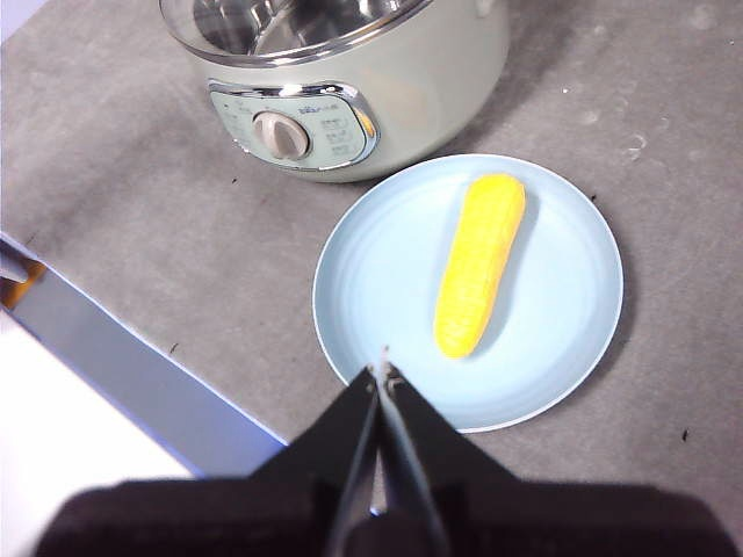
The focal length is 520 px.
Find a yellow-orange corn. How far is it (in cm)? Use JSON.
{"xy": [478, 262], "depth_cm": 32.5}
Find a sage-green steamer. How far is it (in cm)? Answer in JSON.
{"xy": [430, 87], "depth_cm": 34.9}
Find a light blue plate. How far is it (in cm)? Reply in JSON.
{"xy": [569, 326], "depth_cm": 32.7}
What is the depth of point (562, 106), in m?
0.41
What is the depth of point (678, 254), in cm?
33.7
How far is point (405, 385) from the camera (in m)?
0.12
